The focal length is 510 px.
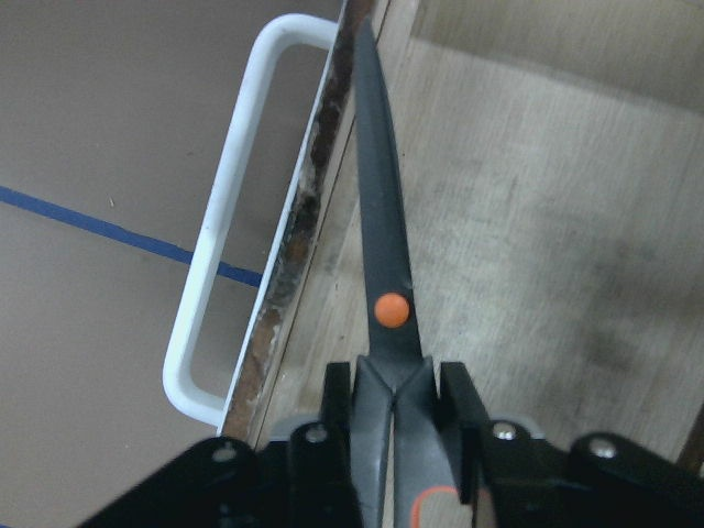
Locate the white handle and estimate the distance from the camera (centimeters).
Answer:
(220, 219), 19.1 centimeters

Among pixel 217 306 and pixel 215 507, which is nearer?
pixel 215 507

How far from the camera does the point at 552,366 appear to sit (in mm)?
218

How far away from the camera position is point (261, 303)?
0.171 m

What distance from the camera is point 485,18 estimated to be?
0.208m

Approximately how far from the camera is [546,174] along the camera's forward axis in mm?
212

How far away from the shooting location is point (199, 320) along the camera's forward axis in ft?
0.675

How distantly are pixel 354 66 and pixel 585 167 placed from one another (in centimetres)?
11.7

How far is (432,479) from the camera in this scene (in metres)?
0.133

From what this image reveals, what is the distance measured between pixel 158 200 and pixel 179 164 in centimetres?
2.9

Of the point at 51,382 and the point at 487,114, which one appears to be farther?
the point at 51,382

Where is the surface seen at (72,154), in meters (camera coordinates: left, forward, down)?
(0.195, 0.348, -0.074)

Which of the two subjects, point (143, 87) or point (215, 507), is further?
point (143, 87)

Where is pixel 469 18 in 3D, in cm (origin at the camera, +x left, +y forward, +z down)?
(-4.6, 20.8, -10.0)

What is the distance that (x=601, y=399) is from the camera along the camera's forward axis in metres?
0.219

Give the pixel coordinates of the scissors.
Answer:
[380, 253]

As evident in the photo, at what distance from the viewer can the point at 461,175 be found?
0.212 meters

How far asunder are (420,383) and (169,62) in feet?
1.005

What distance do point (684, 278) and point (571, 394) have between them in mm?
68
